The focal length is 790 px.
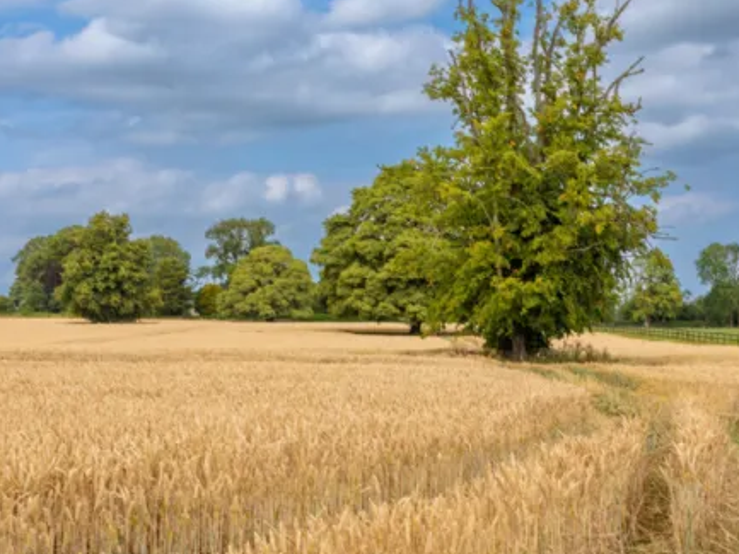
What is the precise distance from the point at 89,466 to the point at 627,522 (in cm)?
504

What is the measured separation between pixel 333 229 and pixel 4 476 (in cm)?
6601

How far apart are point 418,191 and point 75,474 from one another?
93.7 feet

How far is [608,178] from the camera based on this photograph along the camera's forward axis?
3096cm

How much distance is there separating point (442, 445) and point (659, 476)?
10.2ft

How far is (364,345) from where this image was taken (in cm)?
4849

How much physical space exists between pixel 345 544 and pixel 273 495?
206cm

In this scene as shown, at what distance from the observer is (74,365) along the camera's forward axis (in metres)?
22.7

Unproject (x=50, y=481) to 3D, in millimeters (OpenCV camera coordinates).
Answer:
(-2396, 1538, 6176)

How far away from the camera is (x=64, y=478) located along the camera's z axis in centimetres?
628

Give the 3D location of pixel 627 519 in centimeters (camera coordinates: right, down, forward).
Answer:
(256, 241, 783)

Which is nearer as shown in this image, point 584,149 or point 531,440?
point 531,440

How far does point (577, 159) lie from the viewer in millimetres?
30253

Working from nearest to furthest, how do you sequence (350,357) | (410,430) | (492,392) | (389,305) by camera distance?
1. (410,430)
2. (492,392)
3. (350,357)
4. (389,305)

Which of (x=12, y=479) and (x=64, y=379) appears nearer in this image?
(x=12, y=479)

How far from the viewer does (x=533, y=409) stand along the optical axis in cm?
1187

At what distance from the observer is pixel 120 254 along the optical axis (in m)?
79.6

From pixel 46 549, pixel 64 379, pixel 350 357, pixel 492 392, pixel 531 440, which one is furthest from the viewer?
pixel 350 357

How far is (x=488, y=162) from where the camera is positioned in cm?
3152

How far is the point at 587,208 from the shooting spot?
3084 cm

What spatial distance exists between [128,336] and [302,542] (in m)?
58.6

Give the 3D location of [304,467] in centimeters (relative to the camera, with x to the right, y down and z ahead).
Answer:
(-56, 167, 706)

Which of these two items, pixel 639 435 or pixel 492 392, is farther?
pixel 492 392
